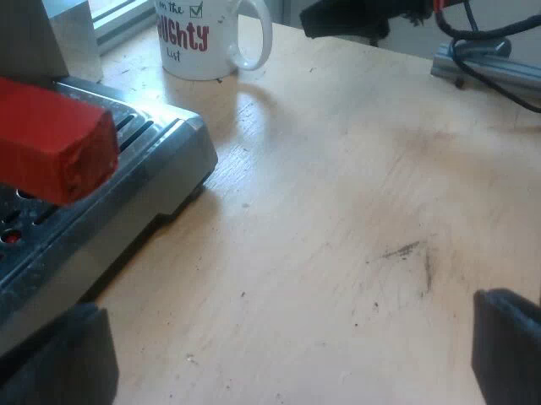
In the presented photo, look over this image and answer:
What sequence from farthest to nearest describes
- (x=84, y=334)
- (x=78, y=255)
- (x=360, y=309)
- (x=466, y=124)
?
(x=466, y=124) > (x=360, y=309) > (x=78, y=255) > (x=84, y=334)

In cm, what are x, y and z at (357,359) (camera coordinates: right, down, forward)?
(4.6, 8.3, 29.5)

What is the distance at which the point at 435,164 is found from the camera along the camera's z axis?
43.7 centimetres

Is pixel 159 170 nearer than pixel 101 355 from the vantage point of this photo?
No

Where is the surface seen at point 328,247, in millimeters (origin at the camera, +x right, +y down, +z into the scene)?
(36, 23, 358)

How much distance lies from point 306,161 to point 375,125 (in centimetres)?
9.0

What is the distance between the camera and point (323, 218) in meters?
0.380

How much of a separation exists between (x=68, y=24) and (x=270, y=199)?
0.240m

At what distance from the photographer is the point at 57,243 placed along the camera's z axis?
0.272 metres

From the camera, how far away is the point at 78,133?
0.114 metres

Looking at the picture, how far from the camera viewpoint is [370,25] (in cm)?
40.9

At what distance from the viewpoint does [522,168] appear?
440mm

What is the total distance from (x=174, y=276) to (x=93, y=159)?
22.1cm

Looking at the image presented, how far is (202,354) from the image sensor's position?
291 millimetres

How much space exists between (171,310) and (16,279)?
0.090 meters

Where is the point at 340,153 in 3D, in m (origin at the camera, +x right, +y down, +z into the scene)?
(0.054, -0.053, 0.441)

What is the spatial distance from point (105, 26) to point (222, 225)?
309 mm

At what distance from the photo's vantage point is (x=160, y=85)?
1.669 ft

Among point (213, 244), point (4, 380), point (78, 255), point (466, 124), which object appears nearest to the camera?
point (4, 380)

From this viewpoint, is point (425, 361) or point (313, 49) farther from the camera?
point (313, 49)

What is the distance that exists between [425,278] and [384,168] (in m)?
0.120

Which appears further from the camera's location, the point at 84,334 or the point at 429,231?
the point at 429,231

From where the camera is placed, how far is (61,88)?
38.9 cm
